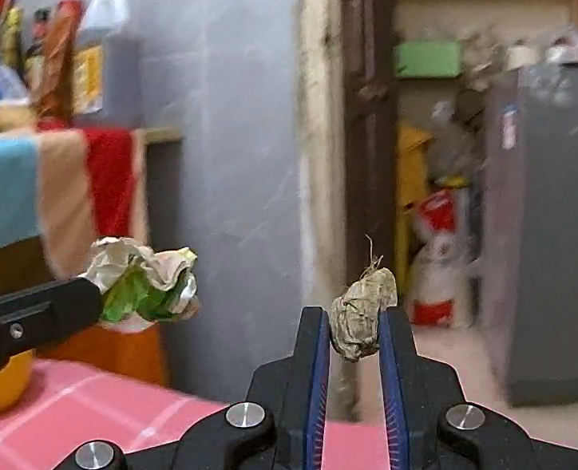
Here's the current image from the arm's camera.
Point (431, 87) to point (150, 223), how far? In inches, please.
46.3 inches
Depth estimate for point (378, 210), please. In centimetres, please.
146.8 centimetres
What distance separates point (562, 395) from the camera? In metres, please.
1.009 metres
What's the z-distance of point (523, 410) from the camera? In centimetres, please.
104.0 centimetres
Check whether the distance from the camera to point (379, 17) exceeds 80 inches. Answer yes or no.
no
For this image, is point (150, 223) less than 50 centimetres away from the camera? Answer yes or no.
no
